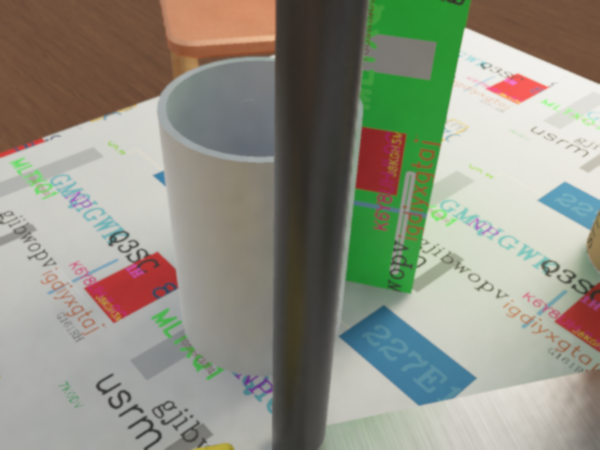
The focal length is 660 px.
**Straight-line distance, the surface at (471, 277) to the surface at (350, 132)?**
19 cm

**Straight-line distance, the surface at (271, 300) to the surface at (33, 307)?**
12 cm

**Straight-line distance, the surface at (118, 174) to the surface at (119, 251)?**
7 cm

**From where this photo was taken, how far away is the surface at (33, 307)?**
30 cm

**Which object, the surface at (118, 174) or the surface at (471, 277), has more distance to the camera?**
the surface at (118, 174)

